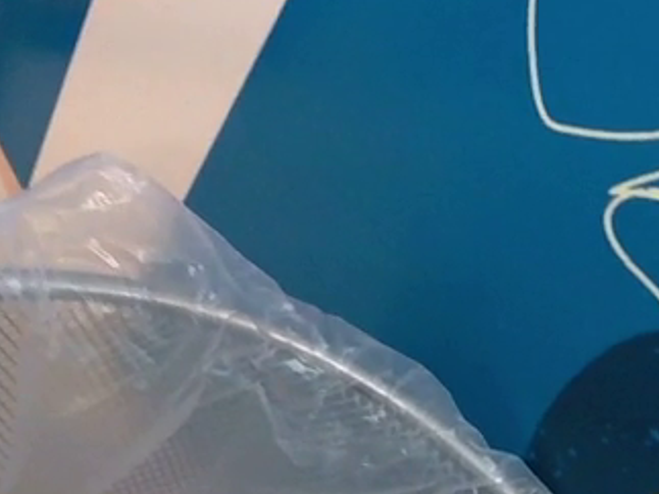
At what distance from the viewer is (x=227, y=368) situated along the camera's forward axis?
0.21m

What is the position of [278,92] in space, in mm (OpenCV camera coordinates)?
(-18, -53, 276)

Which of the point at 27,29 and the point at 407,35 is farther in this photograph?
the point at 27,29

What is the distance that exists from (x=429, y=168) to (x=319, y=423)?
79 mm

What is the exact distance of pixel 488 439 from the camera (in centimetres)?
22.9

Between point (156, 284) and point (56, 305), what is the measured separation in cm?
2.5

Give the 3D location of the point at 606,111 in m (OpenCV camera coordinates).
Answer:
(0.065, -0.032, 0.197)

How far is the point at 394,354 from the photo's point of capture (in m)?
0.23

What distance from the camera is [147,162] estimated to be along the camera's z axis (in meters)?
0.34

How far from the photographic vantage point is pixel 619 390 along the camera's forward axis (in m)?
0.20

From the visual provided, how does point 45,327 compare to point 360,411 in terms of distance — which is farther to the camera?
point 360,411

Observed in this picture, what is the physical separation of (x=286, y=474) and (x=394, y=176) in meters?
0.09

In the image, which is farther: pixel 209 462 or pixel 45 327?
pixel 209 462

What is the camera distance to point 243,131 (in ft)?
0.95

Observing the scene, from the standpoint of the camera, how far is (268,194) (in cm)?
28.5

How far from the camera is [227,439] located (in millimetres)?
226

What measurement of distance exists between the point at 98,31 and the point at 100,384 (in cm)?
20.4
